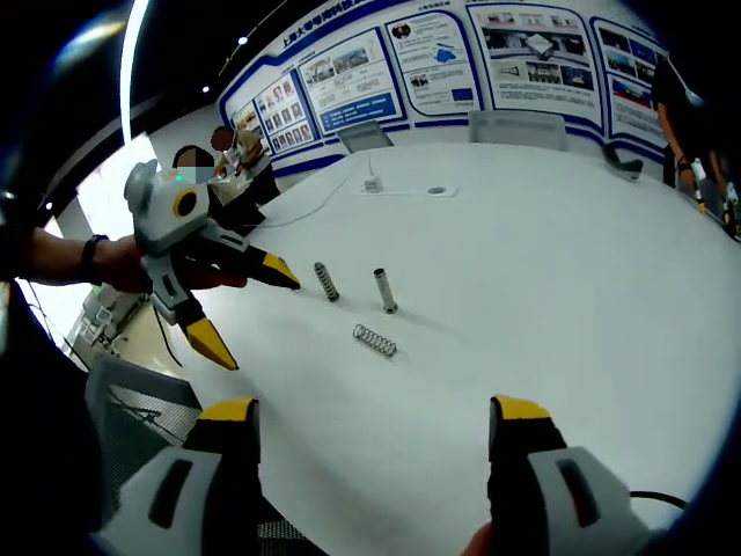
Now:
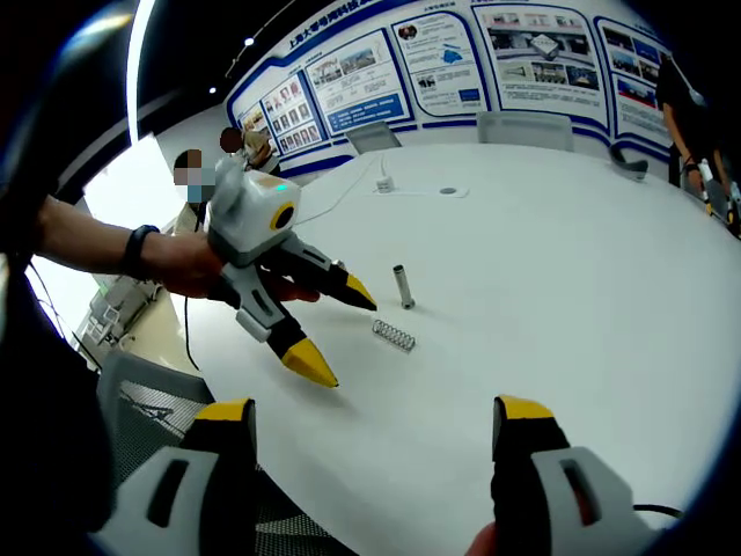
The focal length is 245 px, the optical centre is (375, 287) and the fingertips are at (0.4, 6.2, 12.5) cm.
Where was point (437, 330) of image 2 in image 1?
[421, 335]
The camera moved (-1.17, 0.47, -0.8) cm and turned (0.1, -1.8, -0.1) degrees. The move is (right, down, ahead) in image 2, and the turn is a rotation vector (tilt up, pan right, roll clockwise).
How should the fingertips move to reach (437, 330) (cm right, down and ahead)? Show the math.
Match in image 1: (421, 335)
Lens distortion: small
Corrected for the turn = (421, 335) rotated by (-0.1, 1.8, 0.1) degrees = (429, 336)
Disparity in x = 429 - 437 = -8 px, too small to triangulate
Estimated depth ~ 25.3 cm
Right of the camera ~ 6.6 cm
Down from the camera ~ 4.7 cm
Offset = (right, down, depth) - fingertips = (6.6, 4.7, 25.3) - (0.4, 6.2, 12.5) = (6.2, -1.5, 12.8) cm
Is that point where the fingertips would close? no
